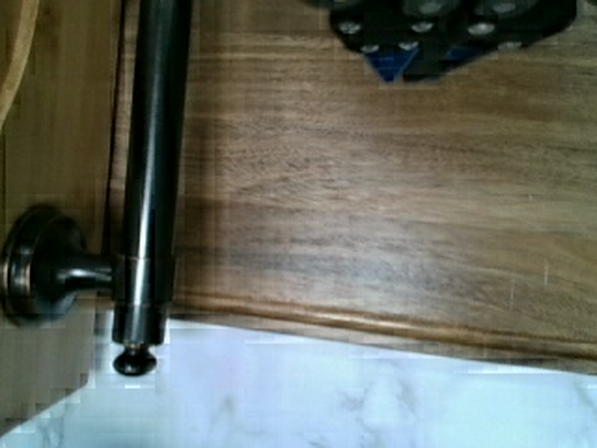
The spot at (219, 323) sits 30.2cm from the camera.
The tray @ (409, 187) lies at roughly 28.6cm from the camera.
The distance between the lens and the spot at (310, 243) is 29.3cm.
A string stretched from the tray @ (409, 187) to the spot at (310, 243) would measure 5.7cm.
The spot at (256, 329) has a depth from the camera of 29.9cm.
